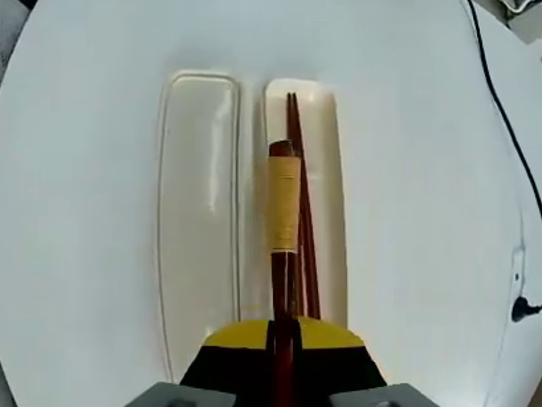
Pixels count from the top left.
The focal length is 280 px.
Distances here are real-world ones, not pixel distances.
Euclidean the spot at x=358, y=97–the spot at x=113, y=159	195 millimetres.
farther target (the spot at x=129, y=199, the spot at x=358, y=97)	The spot at x=358, y=97.
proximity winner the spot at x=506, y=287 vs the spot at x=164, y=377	The spot at x=164, y=377.
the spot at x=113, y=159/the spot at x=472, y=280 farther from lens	The spot at x=472, y=280.
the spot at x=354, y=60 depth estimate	218 millimetres.
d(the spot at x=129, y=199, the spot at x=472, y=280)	328 millimetres.
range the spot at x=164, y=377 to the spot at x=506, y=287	395 millimetres.
